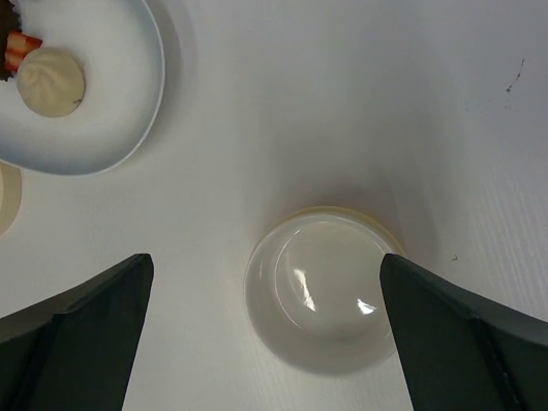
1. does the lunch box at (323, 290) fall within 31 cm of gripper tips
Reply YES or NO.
YES
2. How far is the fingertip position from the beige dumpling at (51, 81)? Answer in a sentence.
The gap from the gripper tips to the beige dumpling at (51, 81) is around 29.1 cm.
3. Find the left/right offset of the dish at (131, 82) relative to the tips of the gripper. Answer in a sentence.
The lateral move that lines the hand up with the dish at (131, 82) is 11.6 cm left.
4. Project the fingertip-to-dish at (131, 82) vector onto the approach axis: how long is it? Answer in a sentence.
Depth-wise, along the approach, the dish at (131, 82) lies in front of the fingers by 22.7 cm.
